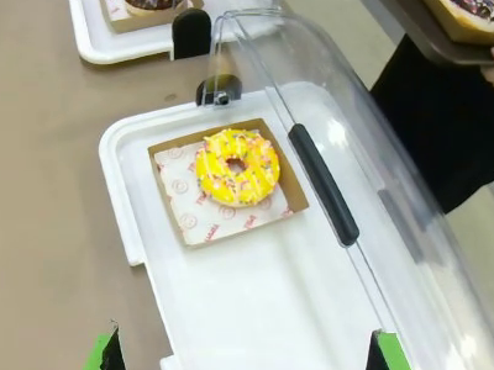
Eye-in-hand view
depth of the yellow donut: 493 mm
required jaw opening for the yellow donut: 91 mm
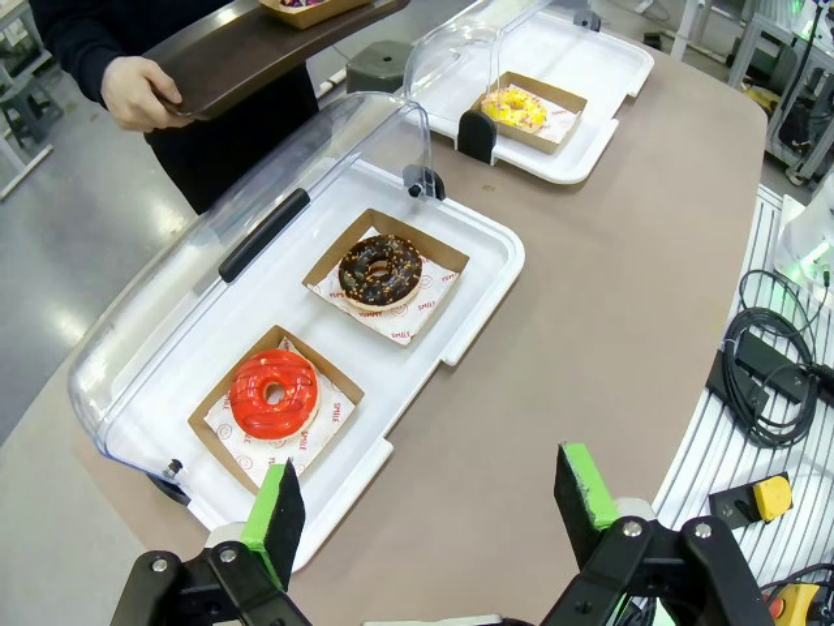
depth of the cardboard tray at x=276, y=333: 487 mm
required jaw opening for the chocolate donut at x=374, y=290: 91 mm
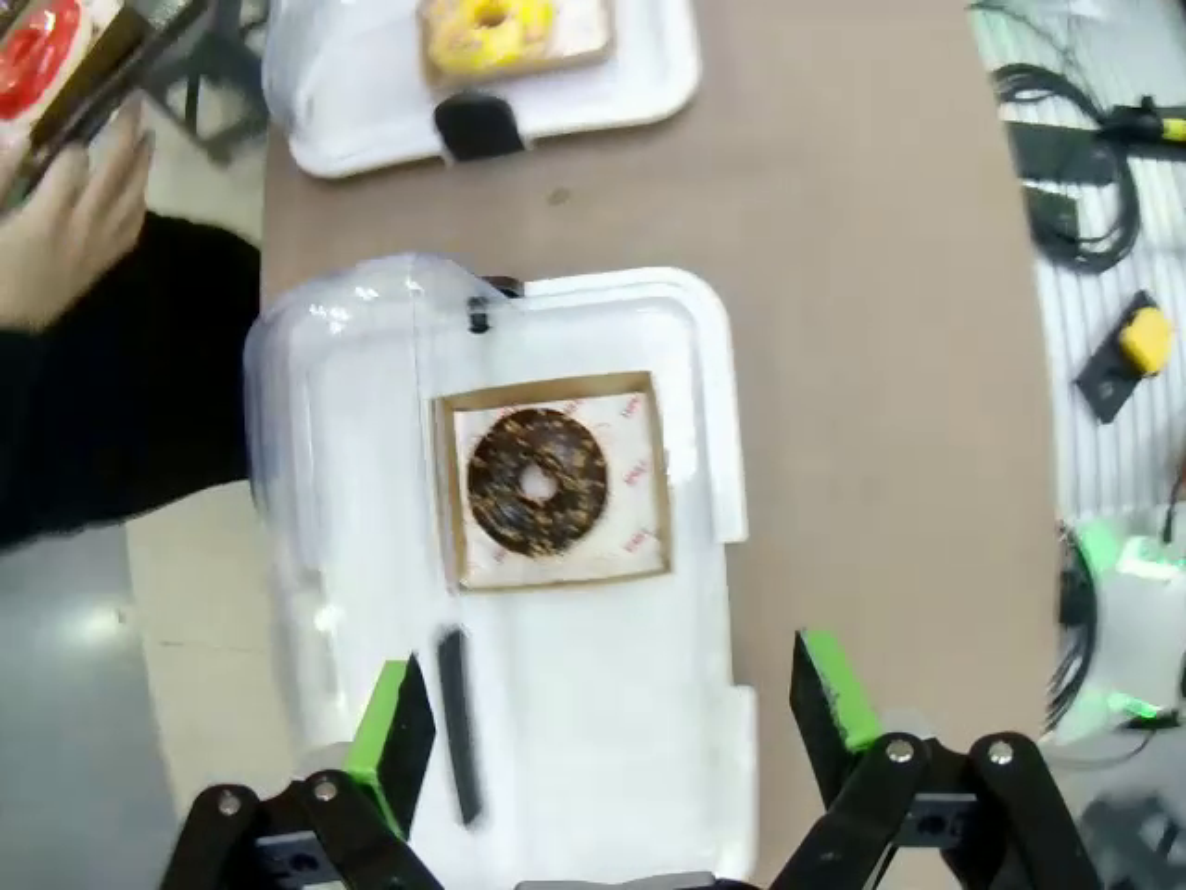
depth of the chocolate donut at x=542, y=436: 420 mm
